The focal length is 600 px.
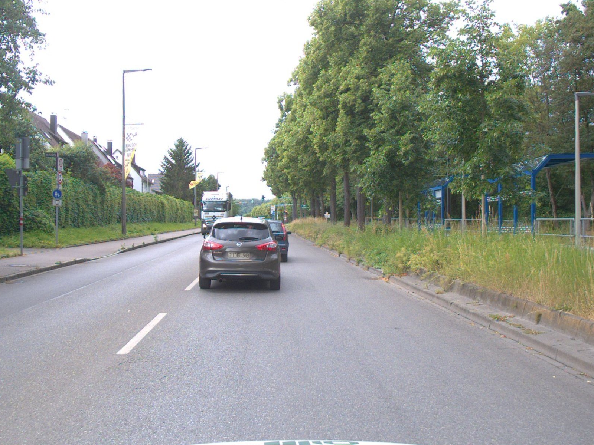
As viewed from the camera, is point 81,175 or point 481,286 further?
point 81,175

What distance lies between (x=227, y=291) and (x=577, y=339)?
7172 mm

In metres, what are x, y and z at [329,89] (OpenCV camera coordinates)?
(1.69, -6.66, 31.62)

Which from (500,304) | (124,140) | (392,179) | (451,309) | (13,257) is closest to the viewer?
(500,304)

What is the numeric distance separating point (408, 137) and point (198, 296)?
12840 mm

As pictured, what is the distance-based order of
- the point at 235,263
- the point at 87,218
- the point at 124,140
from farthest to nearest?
1. the point at 124,140
2. the point at 87,218
3. the point at 235,263

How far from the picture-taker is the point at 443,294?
1178 centimetres

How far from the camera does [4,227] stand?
28.3 meters

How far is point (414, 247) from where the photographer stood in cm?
1536

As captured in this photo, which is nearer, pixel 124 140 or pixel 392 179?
pixel 392 179

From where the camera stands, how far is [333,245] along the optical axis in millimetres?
29201

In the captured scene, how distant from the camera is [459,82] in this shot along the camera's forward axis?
14764mm

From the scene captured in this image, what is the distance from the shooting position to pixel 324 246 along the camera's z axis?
33.1m

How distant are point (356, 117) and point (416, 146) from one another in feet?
28.6

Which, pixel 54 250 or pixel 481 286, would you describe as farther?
pixel 54 250

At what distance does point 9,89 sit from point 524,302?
13.1 meters

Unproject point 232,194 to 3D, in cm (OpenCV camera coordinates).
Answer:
(-679, -284, 6251)

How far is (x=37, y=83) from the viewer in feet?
52.2

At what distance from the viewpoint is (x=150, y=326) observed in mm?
8541

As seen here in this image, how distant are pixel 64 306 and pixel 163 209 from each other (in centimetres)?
5691

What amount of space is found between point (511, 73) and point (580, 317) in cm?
850

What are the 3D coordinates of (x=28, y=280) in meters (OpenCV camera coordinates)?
(-7.00, 1.44, 15.47)

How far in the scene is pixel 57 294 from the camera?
12.3 m
